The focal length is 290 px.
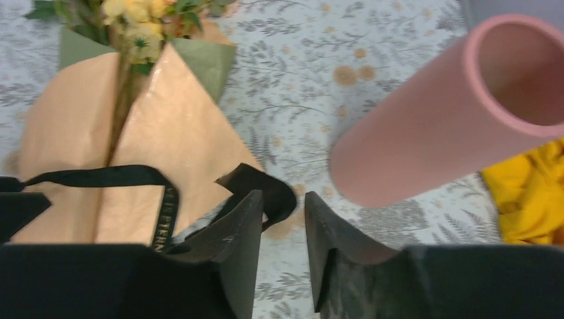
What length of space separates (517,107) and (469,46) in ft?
0.295

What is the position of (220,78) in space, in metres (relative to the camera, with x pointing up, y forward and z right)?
(0.121, 0.412, -0.092)

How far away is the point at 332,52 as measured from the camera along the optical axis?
0.487 metres

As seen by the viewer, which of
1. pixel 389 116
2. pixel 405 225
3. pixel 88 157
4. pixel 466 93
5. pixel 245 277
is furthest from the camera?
pixel 405 225

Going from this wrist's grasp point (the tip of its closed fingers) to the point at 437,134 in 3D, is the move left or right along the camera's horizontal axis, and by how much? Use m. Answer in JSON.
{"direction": "right", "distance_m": 0.114}

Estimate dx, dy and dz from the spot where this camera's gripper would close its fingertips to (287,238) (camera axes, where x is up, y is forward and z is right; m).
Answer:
(-0.089, 0.256, 0.005)

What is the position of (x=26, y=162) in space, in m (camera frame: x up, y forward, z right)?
(0.000, 0.315, -0.286)

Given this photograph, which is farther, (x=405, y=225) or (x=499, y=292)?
(x=405, y=225)

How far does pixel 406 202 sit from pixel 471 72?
0.297m

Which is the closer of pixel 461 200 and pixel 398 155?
pixel 398 155

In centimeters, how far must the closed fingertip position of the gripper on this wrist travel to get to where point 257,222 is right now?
3.3

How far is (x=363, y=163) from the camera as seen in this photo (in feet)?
1.079

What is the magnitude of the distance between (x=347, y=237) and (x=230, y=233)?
0.035m

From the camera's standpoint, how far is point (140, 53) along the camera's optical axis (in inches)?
16.46

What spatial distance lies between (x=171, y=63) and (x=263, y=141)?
0.163m

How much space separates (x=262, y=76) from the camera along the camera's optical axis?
0.462 metres

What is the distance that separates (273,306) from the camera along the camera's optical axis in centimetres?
38.2

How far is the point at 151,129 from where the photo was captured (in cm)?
34.6

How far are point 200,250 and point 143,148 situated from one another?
0.308 meters

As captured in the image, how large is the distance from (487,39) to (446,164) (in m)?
0.094

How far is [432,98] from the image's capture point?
204 millimetres

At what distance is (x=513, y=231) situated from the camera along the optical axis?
415 millimetres

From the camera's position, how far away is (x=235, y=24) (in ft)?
1.577

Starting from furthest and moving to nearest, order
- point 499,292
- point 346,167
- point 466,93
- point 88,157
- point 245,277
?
point 346,167, point 88,157, point 466,93, point 245,277, point 499,292

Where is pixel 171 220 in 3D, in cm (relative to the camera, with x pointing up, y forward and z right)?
(-7.1, 35.2, -13.8)

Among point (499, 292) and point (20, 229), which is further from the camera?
point (20, 229)

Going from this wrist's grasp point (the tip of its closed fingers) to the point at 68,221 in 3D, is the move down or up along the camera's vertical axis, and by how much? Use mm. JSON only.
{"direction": "down", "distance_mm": 42}
